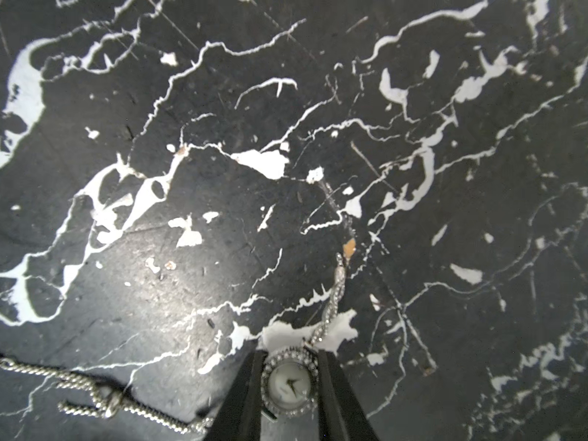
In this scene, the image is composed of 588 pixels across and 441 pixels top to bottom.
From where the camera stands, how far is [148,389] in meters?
0.101

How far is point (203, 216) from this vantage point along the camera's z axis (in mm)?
102

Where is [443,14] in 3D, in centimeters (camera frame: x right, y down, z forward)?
(6.6, -8.4, 10.9)

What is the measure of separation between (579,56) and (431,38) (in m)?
0.070

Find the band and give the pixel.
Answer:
(333, 297)

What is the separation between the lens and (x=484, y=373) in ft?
0.365

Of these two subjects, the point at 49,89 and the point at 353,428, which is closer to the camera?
the point at 353,428

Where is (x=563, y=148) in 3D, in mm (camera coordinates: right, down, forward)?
(123, -31, 114)

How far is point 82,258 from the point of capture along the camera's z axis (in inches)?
3.90

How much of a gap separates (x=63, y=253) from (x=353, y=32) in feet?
0.482

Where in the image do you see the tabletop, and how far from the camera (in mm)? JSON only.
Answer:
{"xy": [483, 172], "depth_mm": 111}

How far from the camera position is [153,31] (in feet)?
0.330

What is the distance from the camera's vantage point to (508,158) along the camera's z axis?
112 mm

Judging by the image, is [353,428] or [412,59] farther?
[412,59]

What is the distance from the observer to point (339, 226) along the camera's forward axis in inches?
4.18

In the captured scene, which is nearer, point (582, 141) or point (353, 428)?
point (353, 428)

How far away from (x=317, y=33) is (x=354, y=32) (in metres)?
0.016

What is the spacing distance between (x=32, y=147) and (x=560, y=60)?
22.9cm

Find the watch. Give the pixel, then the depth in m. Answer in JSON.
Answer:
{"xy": [289, 383], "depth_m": 0.088}

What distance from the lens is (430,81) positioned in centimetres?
10.9
